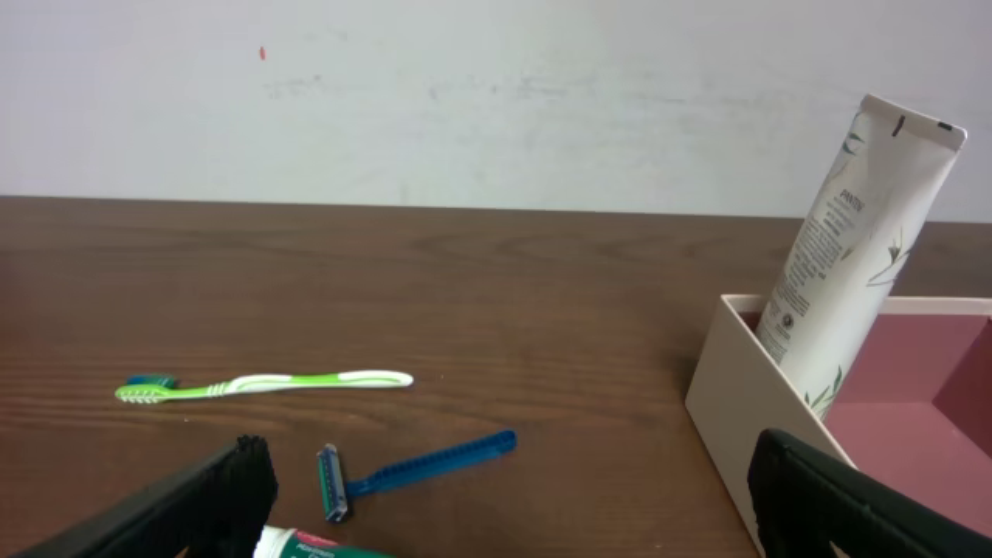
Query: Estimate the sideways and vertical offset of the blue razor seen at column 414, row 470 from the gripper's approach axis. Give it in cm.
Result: 4.9 cm to the left, then 15.5 cm down
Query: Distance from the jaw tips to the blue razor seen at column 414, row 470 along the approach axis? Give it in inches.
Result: 5.6 in
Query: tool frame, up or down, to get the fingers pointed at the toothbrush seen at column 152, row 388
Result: Down
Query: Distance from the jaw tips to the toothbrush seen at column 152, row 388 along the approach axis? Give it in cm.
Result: 19.3 cm
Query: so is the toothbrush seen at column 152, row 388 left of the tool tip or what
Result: Yes
